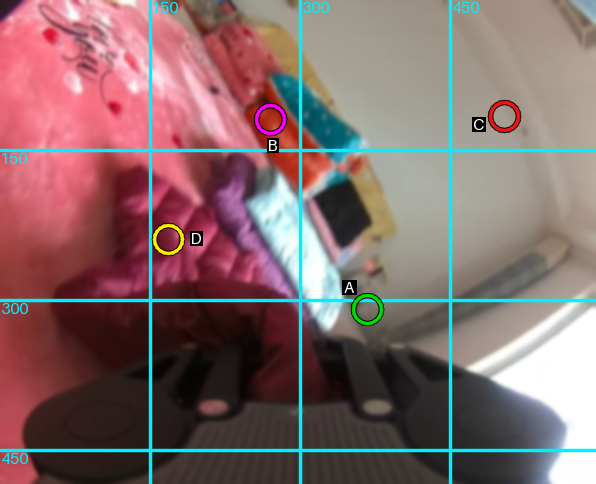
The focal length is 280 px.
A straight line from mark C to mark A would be 2.0 m long.
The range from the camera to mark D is 0.3 m.
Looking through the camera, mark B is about 1.4 m away.
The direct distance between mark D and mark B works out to 1.3 m.
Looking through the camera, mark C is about 1.6 m away.
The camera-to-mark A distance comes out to 2.1 m.
